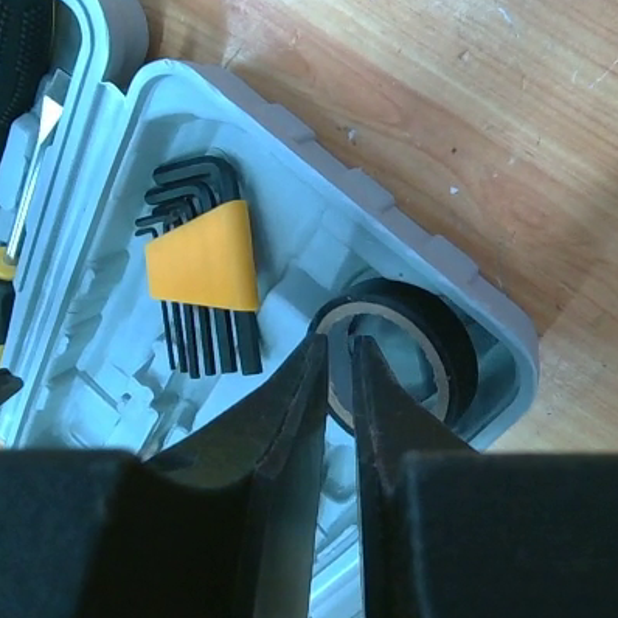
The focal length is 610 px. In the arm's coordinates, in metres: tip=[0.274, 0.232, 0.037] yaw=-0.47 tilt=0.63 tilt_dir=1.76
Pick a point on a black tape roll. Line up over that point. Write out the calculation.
Black tape roll: pixel (402, 305)
Going straight down, the gripper lands at: (345, 344)
Error right in the picture ≈ 0.016 m
Error up in the picture ≈ 0.016 m
Picture right, in the arm's axes = (cos(yaw), sin(yaw)) = (cos(-0.47), sin(-0.47)) = (0.892, -0.453)
Picture up, in the arm's axes = (-sin(yaw), cos(yaw)) = (0.453, 0.892)
Move = error right · picture right + error up · picture up = 0.016 · (0.892, -0.453) + 0.016 · (0.453, 0.892) = (0.022, 0.007) m
New position = tip + move = (0.274, 0.232) + (0.022, 0.007) = (0.296, 0.239) m
Distance to move = √(0.022² + 0.007²) = 0.023 m
Already lined up (within 0.02 m)? 0.023 ≥ 0.02, so no
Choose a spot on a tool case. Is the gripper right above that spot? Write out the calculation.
Tool case: pixel (84, 348)
Going straight down, the gripper lands at: (345, 344)
Error right in the picture ≈ -0.110 m
Error up in the picture ≈ -0.032 m
Picture right, in the arm's axes = (cos(yaw), sin(yaw)) = (cos(-0.47), sin(-0.47)) = (0.892, -0.453)
Picture up, in the arm's axes = (-sin(yaw), cos(yaw)) = (0.453, 0.892)
Move = error right · picture right + error up · picture up = -0.110 · (0.892, -0.453) + (-0.032) · (0.453, 0.892) = (-0.113, 0.021) m
New position = tip + move = (0.274, 0.232) + (-0.113, 0.021) = (0.161, 0.253) m
Distance to move = √((-0.113)² + 0.021²) = 0.115 m
Lined up (within 0.02 m)? 0.115 ≥ 0.02, so no
